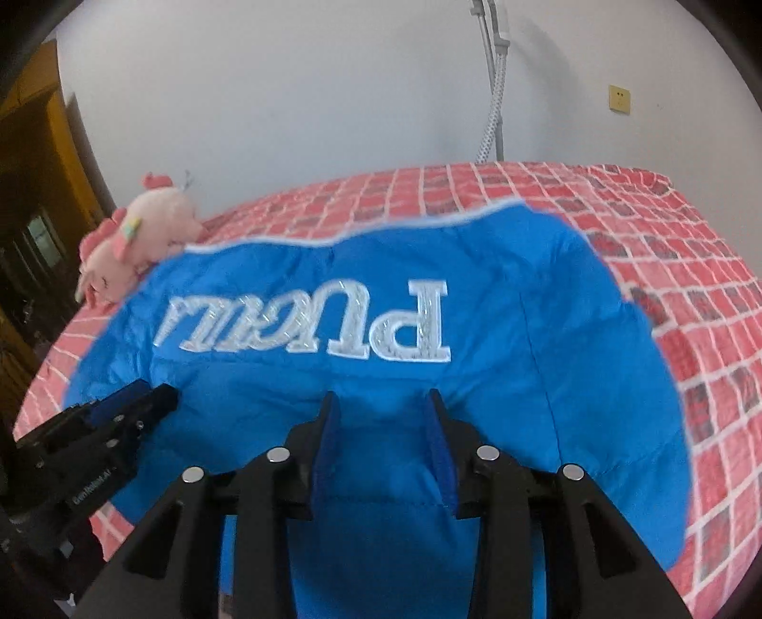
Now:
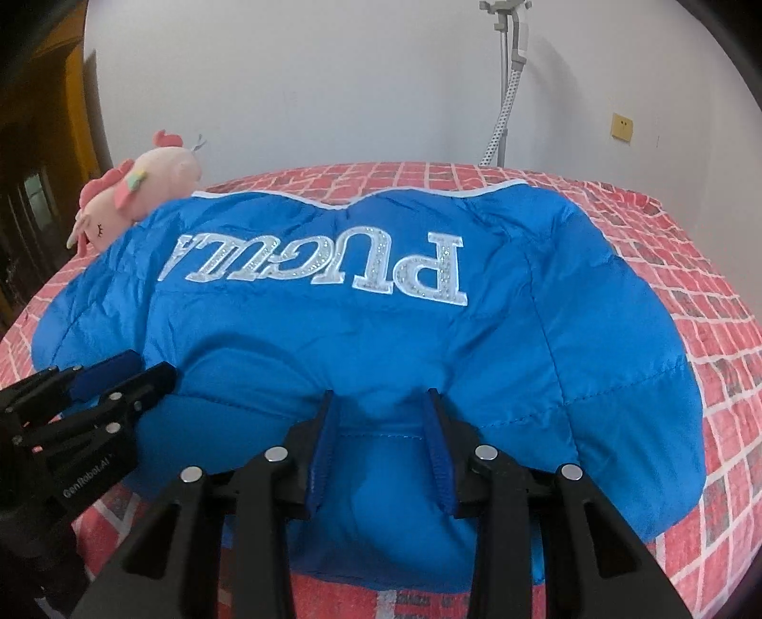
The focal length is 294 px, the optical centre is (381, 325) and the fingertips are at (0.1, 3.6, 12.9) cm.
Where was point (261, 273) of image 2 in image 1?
[244, 342]
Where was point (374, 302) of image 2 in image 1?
[350, 367]
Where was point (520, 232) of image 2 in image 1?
[515, 265]
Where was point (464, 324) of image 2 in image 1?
[449, 383]
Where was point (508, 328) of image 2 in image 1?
[502, 387]
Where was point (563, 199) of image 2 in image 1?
[562, 222]
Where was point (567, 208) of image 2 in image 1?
[568, 235]
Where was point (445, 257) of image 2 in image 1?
[427, 309]
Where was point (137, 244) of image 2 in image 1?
[135, 312]
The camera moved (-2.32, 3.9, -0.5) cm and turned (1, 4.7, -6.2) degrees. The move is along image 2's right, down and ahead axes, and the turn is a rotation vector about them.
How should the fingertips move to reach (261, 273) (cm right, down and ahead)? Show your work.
Same point in image 1: (244, 342)
Lens distortion: too large to triangulate
Estimated depth ≈ 15.7 cm
Right of the camera ≈ -6.9 cm
Down from the camera ≈ -3.0 cm
Offset = (right, down, depth) - fingertips = (-6.9, -3.0, 15.7) - (0.1, 3.6, 12.9) = (-7.0, -6.6, 2.8) cm
Between the fingers? no
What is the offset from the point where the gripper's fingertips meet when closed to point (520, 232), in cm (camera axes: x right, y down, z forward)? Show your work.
Same point in image 1: (515, 265)
Lens distortion: too large to triangulate
Estimated depth ≈ 18.0 cm
Right of the camera ≈ 9.6 cm
Down from the camera ≈ -6.5 cm
Offset = (right, down, depth) - fingertips = (9.6, -6.5, 18.0) - (0.1, 3.6, 12.9) = (9.5, -10.1, 5.1) cm
Between the fingers? no
